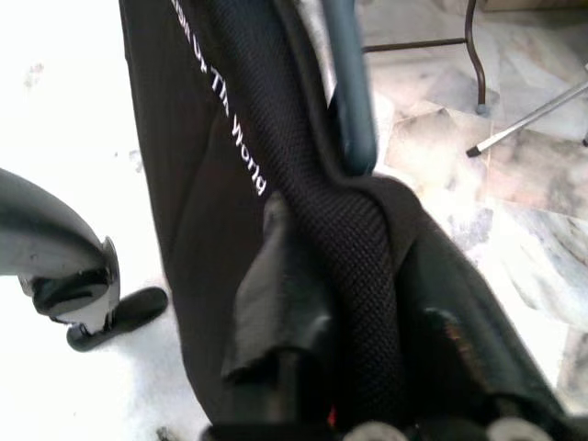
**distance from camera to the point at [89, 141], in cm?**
approx. 91.5 centimetres

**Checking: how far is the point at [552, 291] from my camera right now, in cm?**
approx. 91.5 centimetres

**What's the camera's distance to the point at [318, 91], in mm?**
approx. 77 millimetres

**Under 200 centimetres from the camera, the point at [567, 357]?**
yes

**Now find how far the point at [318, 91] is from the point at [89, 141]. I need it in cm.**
approx. 100.0 centimetres

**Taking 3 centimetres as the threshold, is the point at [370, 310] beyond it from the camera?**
yes

